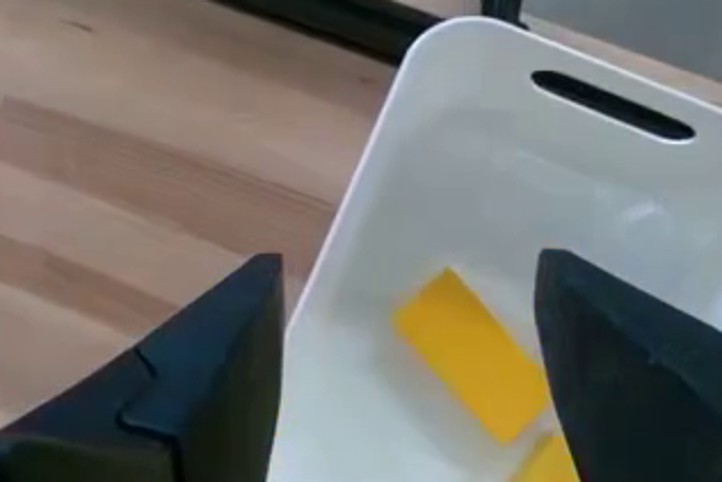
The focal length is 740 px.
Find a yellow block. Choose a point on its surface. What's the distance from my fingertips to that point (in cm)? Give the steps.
Where the fingertips would meet: at (416, 281), depth ~ 10.9 cm
Yellow block: at (448, 325), depth ~ 28.2 cm
Ahead = object depth - fingertip depth = 28.2 - 10.9 = 17.3 cm
Right of the fingertips ~ 2.9 cm
Down from the fingertips ~ 4.6 cm
Straight-line distance = sqrt(ahead**2 + right**2 + down**2) = sqrt(17.3**2 + 2.9**2 + 4.6**2) = 18.1 cm
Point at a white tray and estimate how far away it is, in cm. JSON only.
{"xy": [503, 174], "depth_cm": 30.9}
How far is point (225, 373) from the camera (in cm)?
7.1
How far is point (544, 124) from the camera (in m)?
0.290
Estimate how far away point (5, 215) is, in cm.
30.6
